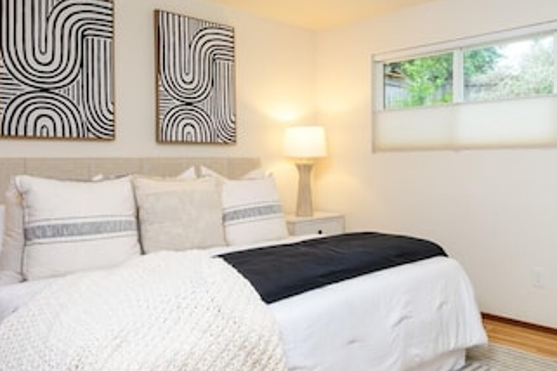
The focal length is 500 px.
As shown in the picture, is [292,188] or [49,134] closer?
[49,134]

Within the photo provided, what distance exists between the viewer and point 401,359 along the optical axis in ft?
7.30

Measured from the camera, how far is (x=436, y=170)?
369 cm

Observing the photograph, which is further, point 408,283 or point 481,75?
point 481,75

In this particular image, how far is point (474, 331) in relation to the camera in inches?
99.7

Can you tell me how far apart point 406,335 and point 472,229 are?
1492 mm

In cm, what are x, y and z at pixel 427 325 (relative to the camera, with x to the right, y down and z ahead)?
(73, 67, 236)

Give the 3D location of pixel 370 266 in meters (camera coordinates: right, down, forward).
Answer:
(0.44, 0.38, 2.33)

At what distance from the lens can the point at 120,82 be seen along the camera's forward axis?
3587 mm

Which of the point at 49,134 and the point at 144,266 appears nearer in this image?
the point at 144,266

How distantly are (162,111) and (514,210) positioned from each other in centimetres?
254

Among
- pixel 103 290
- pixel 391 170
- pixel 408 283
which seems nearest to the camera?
pixel 103 290

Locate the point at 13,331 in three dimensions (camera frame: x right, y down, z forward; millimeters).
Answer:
(-789, 447, 1751)

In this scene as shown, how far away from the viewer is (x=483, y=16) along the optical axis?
131 inches

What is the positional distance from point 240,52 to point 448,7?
169 centimetres

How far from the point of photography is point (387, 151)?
406 centimetres

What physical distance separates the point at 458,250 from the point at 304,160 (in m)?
1.62

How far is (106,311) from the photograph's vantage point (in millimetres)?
1692

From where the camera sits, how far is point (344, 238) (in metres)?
2.85

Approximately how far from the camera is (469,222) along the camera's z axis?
3477 mm

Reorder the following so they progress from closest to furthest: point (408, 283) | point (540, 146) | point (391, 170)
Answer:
1. point (408, 283)
2. point (540, 146)
3. point (391, 170)

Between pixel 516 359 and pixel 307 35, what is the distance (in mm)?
3243

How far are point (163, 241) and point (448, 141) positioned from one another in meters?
2.14
